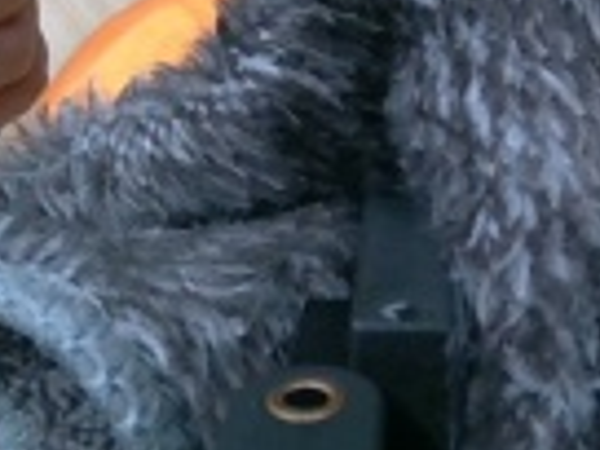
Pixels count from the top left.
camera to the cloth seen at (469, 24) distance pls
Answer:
approximately 3.3 inches
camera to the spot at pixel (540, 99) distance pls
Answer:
approximately 3.2 inches
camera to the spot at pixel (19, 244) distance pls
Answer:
approximately 3.7 inches
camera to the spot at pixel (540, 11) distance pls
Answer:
approximately 3.3 inches
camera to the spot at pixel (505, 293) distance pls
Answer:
approximately 3.1 inches
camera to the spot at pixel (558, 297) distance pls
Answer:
approximately 3.1 inches
